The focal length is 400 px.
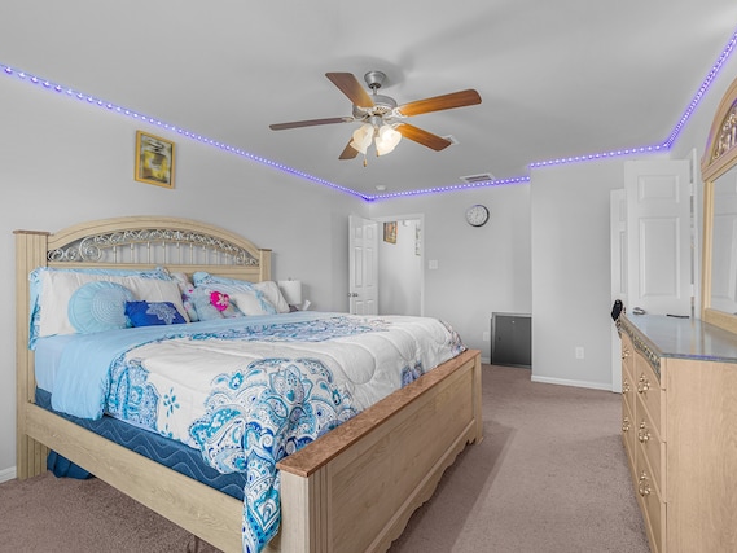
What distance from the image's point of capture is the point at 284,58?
2.24 m

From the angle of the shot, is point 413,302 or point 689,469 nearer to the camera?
point 689,469

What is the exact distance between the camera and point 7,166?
92.4 inches

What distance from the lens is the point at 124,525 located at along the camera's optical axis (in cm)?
185

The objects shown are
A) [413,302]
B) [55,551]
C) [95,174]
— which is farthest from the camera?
[413,302]

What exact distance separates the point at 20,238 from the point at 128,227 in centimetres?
66

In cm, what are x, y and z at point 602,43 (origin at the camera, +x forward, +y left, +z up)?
(215, -124, 123)

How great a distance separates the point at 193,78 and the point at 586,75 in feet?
7.95

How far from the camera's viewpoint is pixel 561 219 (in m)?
4.33

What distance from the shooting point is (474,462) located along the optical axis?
253cm

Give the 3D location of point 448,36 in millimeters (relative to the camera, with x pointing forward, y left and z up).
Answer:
(2062, -409, 1225)

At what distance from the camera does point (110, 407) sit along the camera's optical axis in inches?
67.7

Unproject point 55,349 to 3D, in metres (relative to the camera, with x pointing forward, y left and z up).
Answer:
(2.11, 1.68, -0.39)

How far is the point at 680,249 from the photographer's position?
2.84 meters

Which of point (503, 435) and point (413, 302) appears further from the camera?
point (413, 302)

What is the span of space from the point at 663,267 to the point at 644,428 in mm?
1636

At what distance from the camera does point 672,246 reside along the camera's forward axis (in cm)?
287

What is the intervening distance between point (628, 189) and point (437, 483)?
2450 mm

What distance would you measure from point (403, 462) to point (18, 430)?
2310 mm

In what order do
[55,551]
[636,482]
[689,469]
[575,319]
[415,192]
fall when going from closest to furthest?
[689,469] → [55,551] → [636,482] → [575,319] → [415,192]

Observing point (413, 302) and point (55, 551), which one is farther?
point (413, 302)

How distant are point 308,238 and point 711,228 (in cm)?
365

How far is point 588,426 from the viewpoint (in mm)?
3137
